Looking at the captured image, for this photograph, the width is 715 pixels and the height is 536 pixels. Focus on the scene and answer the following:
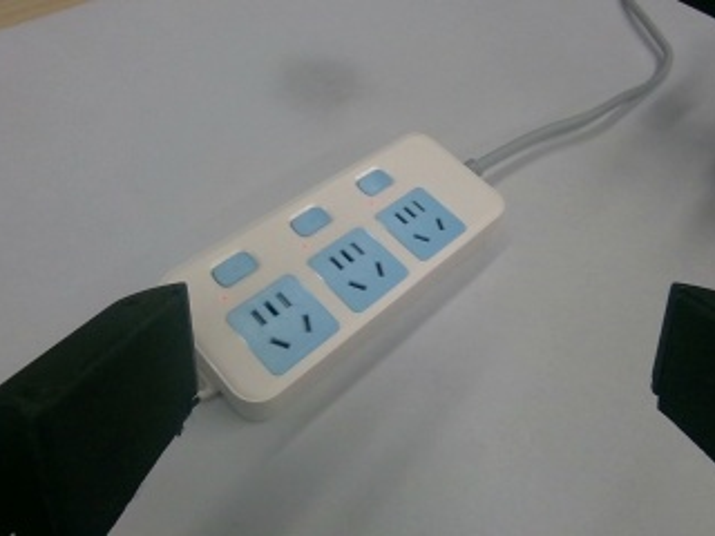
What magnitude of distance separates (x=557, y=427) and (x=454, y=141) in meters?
0.19

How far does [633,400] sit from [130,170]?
0.29m

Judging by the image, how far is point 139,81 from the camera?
1.000 feet

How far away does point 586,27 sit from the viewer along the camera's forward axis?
42.0 centimetres

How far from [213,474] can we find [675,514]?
0.20m

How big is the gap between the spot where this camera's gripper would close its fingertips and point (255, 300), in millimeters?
107

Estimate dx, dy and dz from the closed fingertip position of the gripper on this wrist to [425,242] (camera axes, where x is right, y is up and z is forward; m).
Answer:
(0.018, 0.020, 0.118)

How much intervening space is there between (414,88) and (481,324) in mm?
185

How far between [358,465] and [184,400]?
0.437ft

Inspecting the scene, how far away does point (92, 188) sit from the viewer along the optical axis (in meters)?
0.26

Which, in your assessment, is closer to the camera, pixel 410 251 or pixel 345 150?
pixel 410 251

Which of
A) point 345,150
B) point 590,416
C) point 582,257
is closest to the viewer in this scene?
point 590,416

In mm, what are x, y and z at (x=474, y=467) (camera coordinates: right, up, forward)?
(51, -86, 206)

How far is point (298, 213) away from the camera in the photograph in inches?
9.10

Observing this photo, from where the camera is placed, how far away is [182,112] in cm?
29.6

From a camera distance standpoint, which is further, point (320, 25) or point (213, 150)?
point (320, 25)

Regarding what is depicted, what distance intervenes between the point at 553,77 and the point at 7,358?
390mm

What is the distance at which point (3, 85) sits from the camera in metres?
0.29

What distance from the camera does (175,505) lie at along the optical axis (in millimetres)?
185

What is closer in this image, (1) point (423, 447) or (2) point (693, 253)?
(1) point (423, 447)

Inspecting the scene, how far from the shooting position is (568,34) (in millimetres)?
409

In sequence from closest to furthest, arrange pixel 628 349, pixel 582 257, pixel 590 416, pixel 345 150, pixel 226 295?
pixel 226 295
pixel 590 416
pixel 628 349
pixel 582 257
pixel 345 150

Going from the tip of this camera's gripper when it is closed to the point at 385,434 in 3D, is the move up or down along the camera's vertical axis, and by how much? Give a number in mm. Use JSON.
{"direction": "down", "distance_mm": 64}

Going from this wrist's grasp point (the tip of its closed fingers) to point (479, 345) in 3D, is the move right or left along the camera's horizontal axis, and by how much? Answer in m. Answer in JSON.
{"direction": "right", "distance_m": 0.046}

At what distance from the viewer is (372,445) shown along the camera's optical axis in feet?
0.68

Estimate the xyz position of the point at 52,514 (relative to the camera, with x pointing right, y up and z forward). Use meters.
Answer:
(-0.036, -0.029, 0.058)

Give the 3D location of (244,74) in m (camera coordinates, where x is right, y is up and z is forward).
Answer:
(-0.074, 0.127, 0.322)
